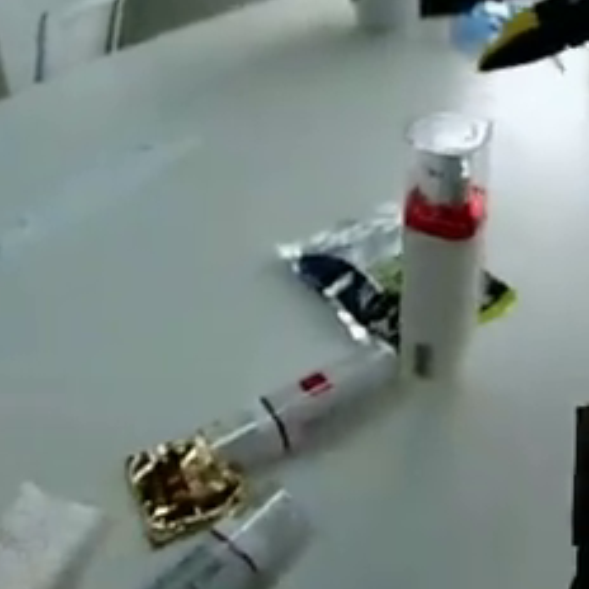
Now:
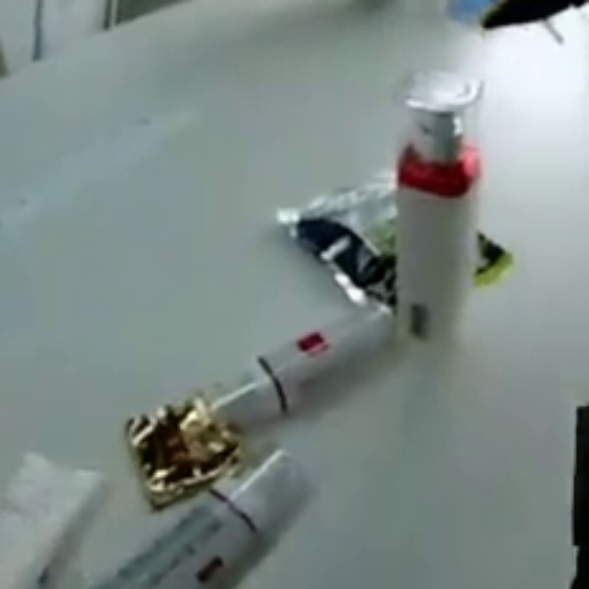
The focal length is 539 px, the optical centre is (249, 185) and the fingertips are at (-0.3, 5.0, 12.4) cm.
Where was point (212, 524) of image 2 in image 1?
[213, 564]
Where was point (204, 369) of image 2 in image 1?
[205, 406]
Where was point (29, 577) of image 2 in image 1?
out of view
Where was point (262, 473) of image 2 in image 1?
[264, 513]
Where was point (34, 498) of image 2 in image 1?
[30, 528]
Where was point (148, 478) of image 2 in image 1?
[149, 515]
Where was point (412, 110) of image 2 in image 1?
[419, 152]
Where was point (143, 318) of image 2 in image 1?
[144, 351]
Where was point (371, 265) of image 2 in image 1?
[374, 302]
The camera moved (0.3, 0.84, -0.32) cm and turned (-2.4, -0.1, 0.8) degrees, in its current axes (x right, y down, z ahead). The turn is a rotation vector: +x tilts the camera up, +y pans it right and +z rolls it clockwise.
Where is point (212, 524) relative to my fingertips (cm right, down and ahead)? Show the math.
Same point in image 1: (213, 564)
Lens distortion: too large to triangulate
Estimated depth ≈ 20.8 cm
Right of the camera ≈ -1.7 cm
Down from the camera ≈ 15.3 cm
From the fingertips = (right, down, depth) − fingertips = (-1.7, 15.3, 20.8) − (-0.3, 5.0, 12.4) = (-1.4, 10.3, 8.4) cm
Between the fingers? no
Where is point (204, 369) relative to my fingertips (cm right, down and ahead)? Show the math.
Same point in image 1: (205, 406)
Lens distortion: too large to triangulate
Estimated depth ≈ 32.5 cm
Right of the camera ≈ -2.9 cm
Down from the camera ≈ 11.6 cm
From the fingertips = (right, down, depth) − fingertips = (-2.9, 11.6, 32.5) − (-0.3, 5.0, 12.4) = (-2.6, 6.6, 20.1) cm
Between the fingers? no
